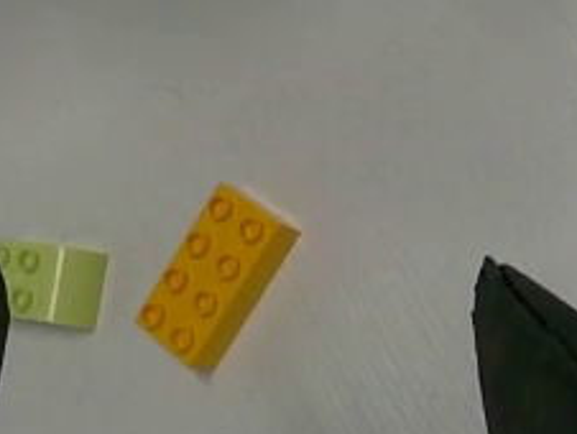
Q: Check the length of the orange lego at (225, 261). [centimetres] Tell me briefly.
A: Estimated 6.4 centimetres.
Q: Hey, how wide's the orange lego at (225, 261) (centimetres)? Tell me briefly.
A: Roughly 3.5 centimetres.
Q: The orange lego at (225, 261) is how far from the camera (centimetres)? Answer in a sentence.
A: The orange lego at (225, 261) sits about 37.2 centimetres away.
